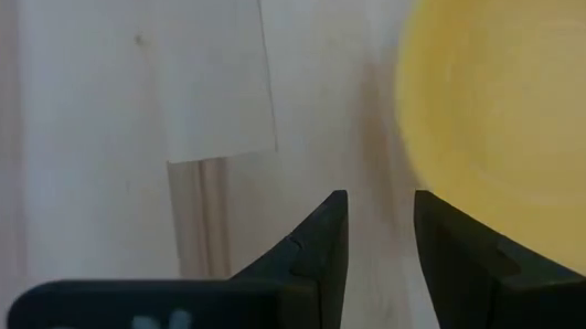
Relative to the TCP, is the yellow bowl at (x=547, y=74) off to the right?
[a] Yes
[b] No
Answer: a
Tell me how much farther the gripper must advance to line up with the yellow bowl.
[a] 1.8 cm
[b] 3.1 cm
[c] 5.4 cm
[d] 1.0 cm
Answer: c
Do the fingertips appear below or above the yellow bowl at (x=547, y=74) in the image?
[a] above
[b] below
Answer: b
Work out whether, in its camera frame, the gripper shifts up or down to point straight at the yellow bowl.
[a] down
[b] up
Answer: b
